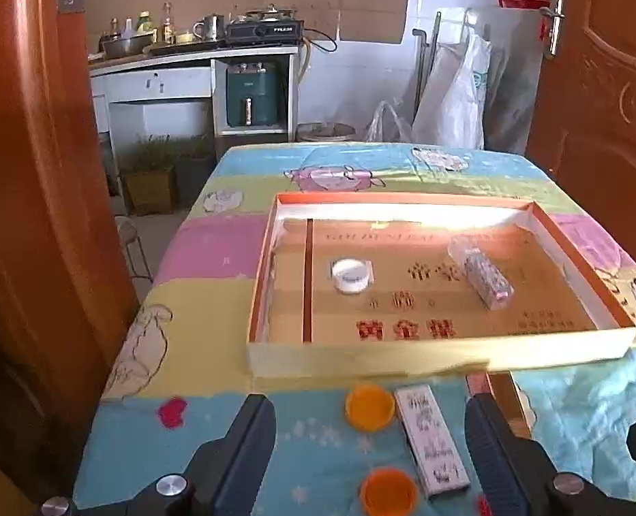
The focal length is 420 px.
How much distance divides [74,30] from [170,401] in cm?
25.8

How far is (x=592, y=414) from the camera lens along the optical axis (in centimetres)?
22.9

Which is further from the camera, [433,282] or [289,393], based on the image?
[433,282]

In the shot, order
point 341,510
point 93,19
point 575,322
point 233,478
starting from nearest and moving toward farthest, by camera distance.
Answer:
point 233,478 → point 341,510 → point 575,322 → point 93,19

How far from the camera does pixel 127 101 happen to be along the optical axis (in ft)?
5.30

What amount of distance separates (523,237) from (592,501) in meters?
0.41

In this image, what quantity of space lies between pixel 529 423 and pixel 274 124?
1746mm

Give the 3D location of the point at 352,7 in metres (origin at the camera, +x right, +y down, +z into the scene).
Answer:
(0.133, -1.278, 1.847)

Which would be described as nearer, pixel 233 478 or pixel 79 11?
pixel 233 478

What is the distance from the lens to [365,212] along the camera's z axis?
454mm

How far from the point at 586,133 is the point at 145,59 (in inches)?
62.61

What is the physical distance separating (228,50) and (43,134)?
4.943ft

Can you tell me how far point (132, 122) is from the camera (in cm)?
184.1

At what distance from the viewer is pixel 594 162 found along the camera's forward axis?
79.7 centimetres

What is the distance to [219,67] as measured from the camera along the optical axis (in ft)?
5.19

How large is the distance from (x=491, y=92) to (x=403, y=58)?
1.945ft

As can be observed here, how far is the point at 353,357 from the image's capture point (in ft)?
0.86

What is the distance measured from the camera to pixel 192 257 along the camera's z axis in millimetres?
399

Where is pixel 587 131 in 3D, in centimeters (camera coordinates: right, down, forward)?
(62.1, -31.7, 81.0)

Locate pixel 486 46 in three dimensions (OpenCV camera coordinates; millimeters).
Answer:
(585, -794, 1307)

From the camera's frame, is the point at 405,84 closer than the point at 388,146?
No

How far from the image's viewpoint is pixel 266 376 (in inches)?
10.73

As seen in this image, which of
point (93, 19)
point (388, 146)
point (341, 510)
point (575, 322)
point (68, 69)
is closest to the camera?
point (341, 510)
